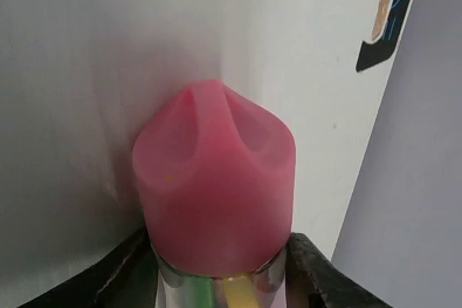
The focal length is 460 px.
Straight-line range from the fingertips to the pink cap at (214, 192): 4.5 centimetres.
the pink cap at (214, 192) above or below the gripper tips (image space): Above.
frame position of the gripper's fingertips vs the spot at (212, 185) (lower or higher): Lower.
